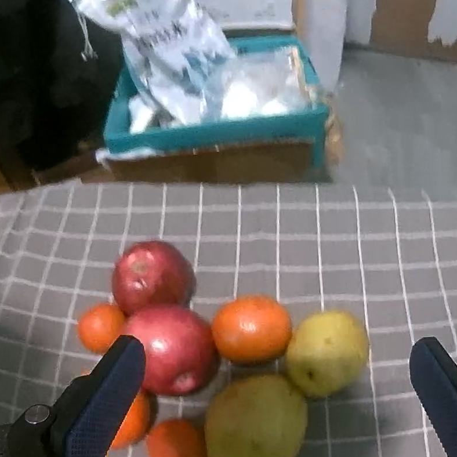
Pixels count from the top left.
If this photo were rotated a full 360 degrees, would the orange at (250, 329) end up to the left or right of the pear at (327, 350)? left
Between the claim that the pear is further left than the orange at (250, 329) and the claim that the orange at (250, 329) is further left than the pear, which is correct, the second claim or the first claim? the second claim
